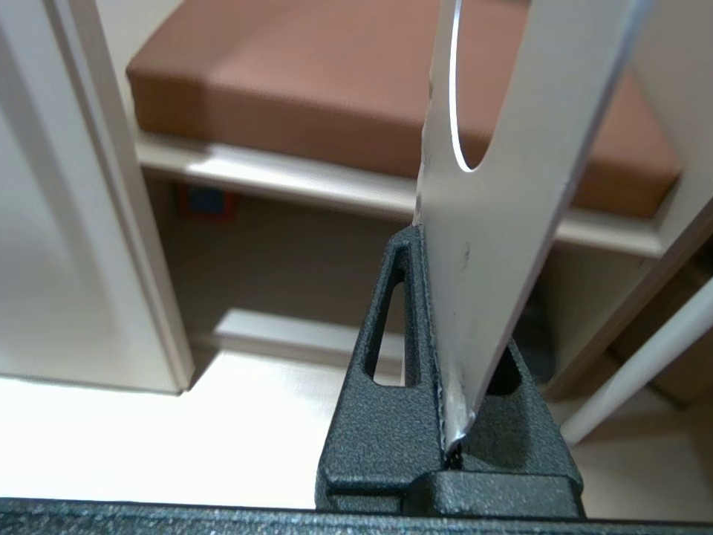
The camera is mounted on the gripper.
**Question:** The spot at (x=197, y=280) further away than the spot at (x=95, y=443)? (Y/N)
**Answer:** Y

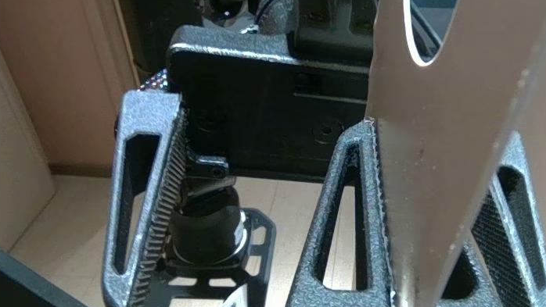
**Question:** The spot at (x=5, y=179) further away than the spot at (x=346, y=53)? (Y/N)
**Answer:** Y

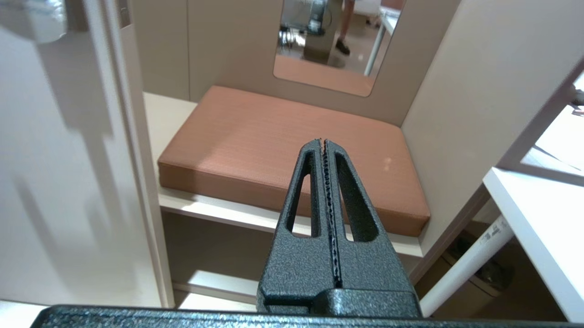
**Question:** The spot at (x=288, y=95) further away than the spot at (x=405, y=34)? (Y/N)
**Answer:** Y

